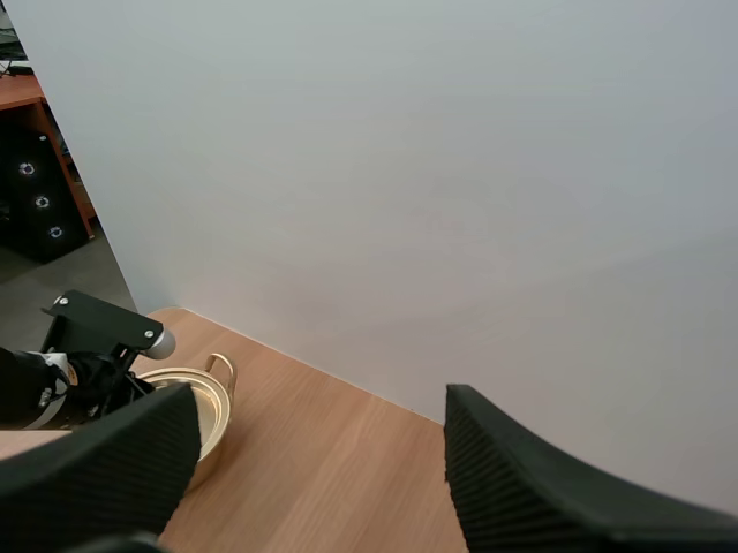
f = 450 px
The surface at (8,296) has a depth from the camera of 1959 mm.
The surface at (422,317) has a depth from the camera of 519 mm.
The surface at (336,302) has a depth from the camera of 577 mm.
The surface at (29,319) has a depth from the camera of 1837 mm.
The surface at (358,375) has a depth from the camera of 641 mm.
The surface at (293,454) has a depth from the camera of 563 mm.
